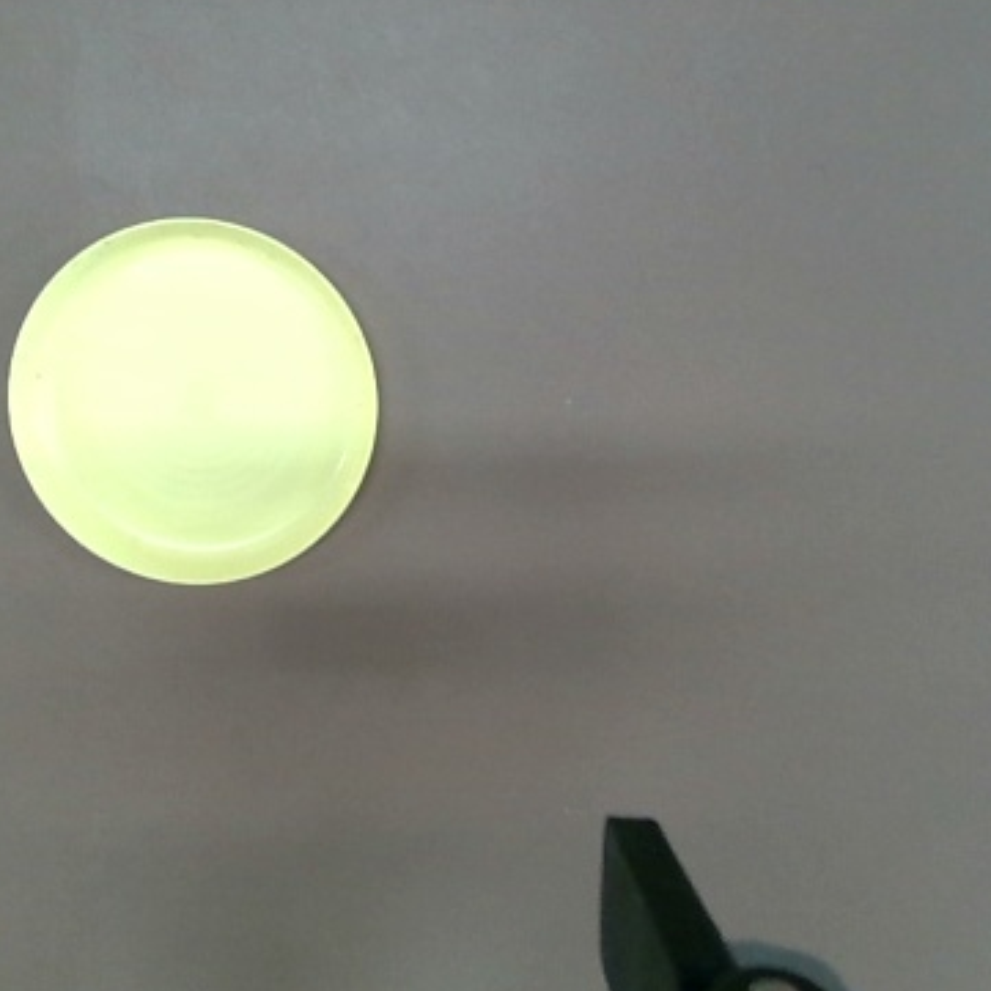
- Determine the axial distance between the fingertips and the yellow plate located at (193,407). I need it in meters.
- 0.394 m.
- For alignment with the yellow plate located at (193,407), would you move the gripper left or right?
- Left.
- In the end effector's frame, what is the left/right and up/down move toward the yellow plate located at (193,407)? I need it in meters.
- 0.076 m to the left; 0.037 m up.
